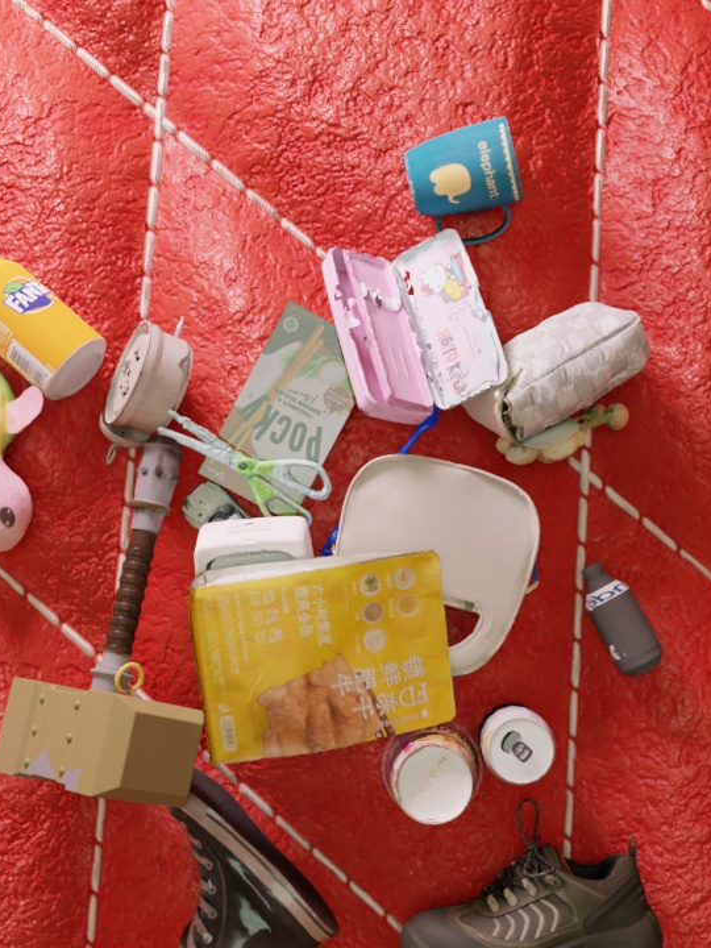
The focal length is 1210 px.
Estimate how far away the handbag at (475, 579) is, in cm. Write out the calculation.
Edge pixels: (358, 471), (511, 628)
Real size ≈ 20.6 cm
Size in the image = √((511 - 358)² + (628 - 471)²) = 219 px
Distance = focal length · real size / size in the image = 1210 · 20.6 / 219 = 113.8 cm
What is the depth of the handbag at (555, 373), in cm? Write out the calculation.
Edge pixels: (498, 445), (638, 314)
Real size ≈ 18.0 cm
Size in the image = √((638 - 498)² + (445 - 314)²) = 192 px
Distance = focal length · real size / size in the image = 1210 · 18.0 / 192 = 113.4 cm
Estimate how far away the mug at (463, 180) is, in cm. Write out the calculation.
Edge pixels: (452, 130), (482, 243)
Real size ≈ 11.4 cm
Size in the image = √((482 - 452)² + (243 - 130)²) = 117 px
Distance = focal length · real size / size in the image = 1210 · 11.4 / 117 = 117.9 cm
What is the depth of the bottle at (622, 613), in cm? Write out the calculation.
Edge pixels: (589, 564), (649, 671)
Real size ≈ 11.6 cm
Size in the image = √((649 - 589)² + (671 - 564)²) = 123 px
Distance = focal length · real size / size in the image = 1210 · 11.6 / 123 = 114.1 cm
